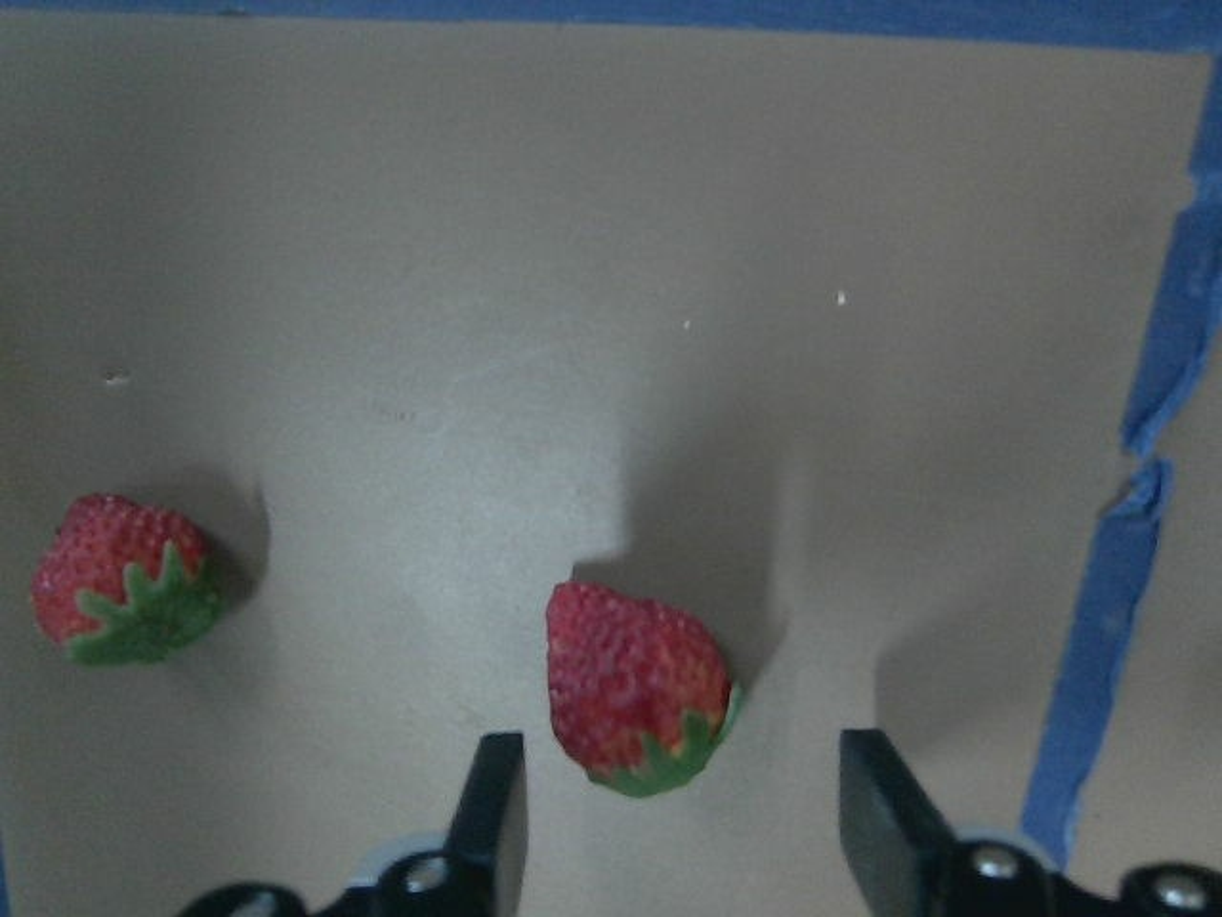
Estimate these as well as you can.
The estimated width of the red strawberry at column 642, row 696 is 3.2 cm.
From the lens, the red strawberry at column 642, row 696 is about 14.7 cm away.
